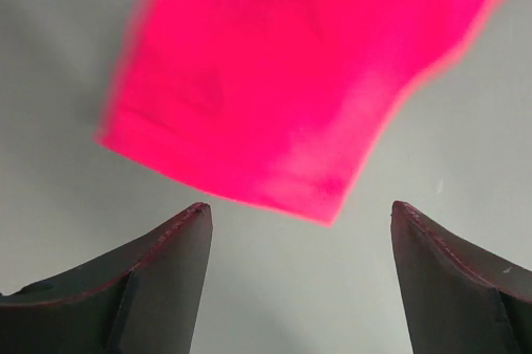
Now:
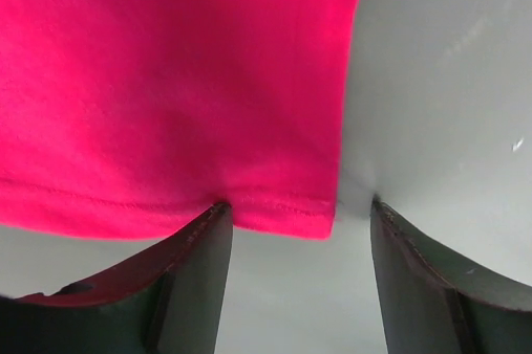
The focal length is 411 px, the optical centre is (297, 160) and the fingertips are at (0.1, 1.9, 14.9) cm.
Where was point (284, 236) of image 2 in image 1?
[299, 217]
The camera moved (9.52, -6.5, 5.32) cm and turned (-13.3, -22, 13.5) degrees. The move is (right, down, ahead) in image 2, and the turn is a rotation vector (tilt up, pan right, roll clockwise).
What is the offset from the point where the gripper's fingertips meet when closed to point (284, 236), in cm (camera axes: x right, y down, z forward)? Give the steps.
Same point in image 1: (299, 217)
Lens distortion: small
Corrected for the turn = (299, 217) rotated by (13.3, 22, -13.5) degrees = (467, 99)
Parallax in x = 467 − 284 = 183 px
Pixels from centre = 467 − 297 = 170 px
Depth = (focal length × move right − pixels from centre × move ahead) / parallax = (411 × 9.52 − 170 × 5.32) / 183 = (3912.72 − 904.4) / 183 = 3008.32 / 183 = 16.4 cm
Right of the camera = (x − centre x) × depth / focal length = (284 − 297) × 16.4 / 411 = -0.5 cm
Down from the camera = (y − centre y) × depth / focal length = (236 − 160) × 16.4 / 411 = 3.0 cm
Offset = (right, down, depth) − fingertips = (-0.5, 3.0, 16.4) − (0.1, 1.9, 14.9) = (-0.6, 1.1, 1.5) cm
Between the fingers? no
